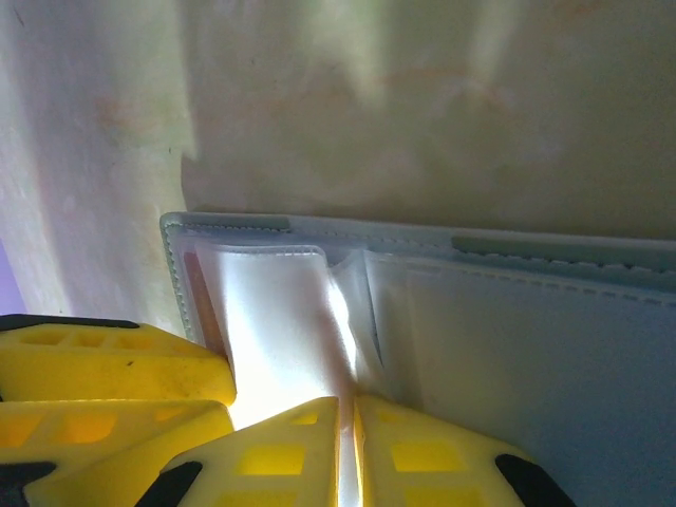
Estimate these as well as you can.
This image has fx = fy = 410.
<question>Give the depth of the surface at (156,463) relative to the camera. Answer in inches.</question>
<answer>The depth is 3.0 in.</answer>
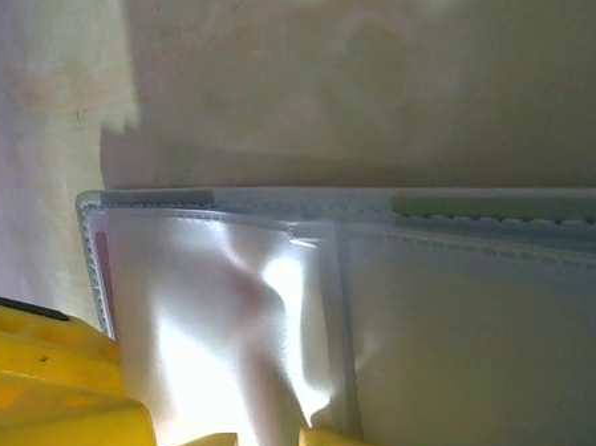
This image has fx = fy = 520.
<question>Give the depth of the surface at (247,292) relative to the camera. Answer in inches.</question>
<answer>The depth is 3.7 in.</answer>
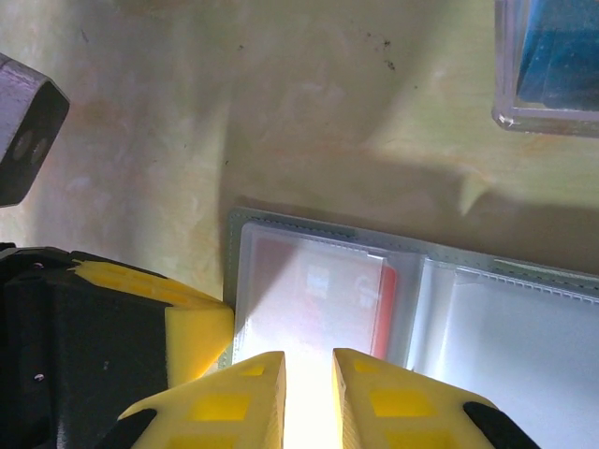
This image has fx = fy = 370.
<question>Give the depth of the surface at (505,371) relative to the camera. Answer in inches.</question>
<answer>The depth is 3.9 in.</answer>
